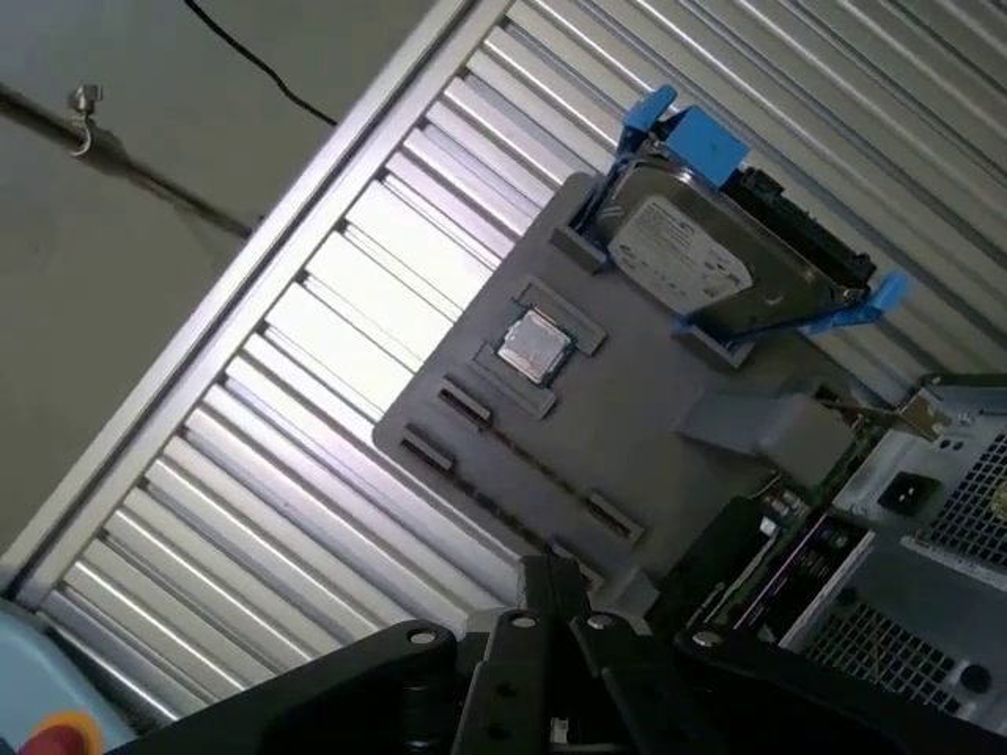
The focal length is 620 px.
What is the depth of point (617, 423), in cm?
37.1
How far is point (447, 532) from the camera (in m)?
0.379
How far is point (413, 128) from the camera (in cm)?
37.7
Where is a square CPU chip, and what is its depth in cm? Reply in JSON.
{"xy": [537, 346], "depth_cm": 35.9}
